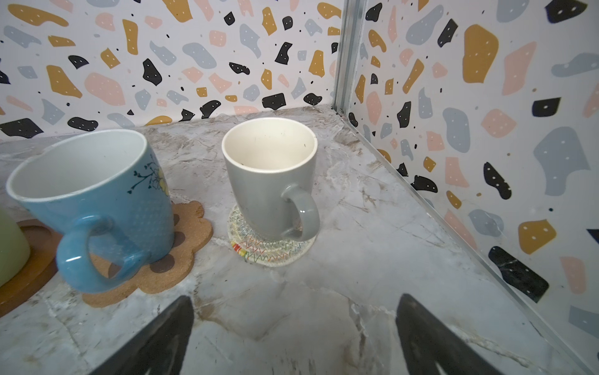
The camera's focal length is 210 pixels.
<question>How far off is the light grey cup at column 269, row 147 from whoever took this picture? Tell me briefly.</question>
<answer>About 22.0 cm from the camera.</answer>
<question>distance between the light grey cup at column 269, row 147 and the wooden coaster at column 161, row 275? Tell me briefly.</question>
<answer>Roughly 15.5 cm.</answer>
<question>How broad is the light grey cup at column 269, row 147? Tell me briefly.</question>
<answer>roughly 6.8 cm</answer>
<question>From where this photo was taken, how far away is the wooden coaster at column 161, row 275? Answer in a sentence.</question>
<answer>Its depth is about 20.0 cm.</answer>
